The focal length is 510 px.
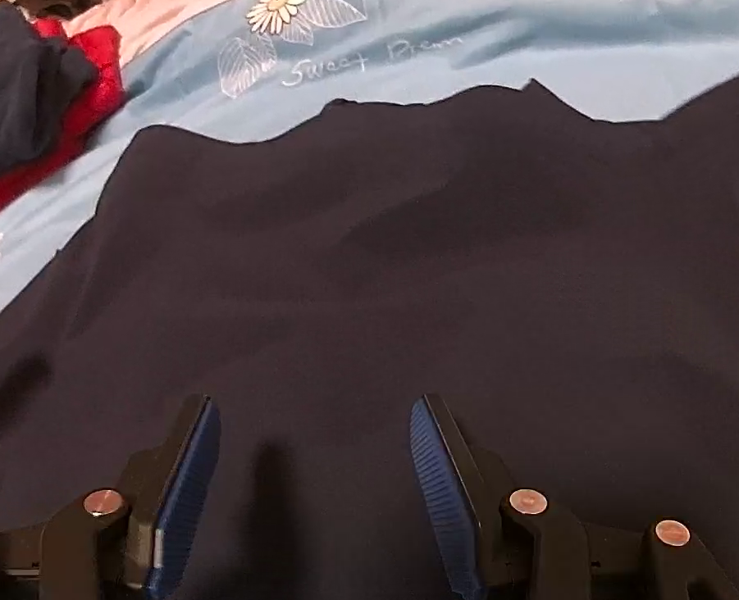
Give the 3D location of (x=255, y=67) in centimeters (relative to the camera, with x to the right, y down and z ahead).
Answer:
(-10.8, -22.6, 44.2)

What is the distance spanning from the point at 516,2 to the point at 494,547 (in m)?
0.381

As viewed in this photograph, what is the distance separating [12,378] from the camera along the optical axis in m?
0.225

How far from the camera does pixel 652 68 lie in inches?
11.33

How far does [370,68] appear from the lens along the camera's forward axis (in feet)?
1.302

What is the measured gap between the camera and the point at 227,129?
0.405 meters

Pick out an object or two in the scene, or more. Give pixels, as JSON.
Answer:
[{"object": "large dark navy garment", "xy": [486, 248]}]

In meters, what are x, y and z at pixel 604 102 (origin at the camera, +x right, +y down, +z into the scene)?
(0.153, -0.123, 0.279)

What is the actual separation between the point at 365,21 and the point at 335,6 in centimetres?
3.5

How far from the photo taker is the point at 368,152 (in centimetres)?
25.4

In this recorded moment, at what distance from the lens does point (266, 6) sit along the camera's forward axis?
41.8 cm

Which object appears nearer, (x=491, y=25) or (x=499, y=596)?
(x=499, y=596)

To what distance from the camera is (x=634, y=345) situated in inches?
5.91

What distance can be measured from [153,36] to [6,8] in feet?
0.701

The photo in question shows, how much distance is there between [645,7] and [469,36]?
0.147 metres

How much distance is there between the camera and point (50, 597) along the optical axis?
51 mm

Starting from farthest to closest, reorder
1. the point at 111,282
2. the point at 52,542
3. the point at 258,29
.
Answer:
the point at 258,29, the point at 111,282, the point at 52,542

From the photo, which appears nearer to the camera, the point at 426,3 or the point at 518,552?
the point at 518,552
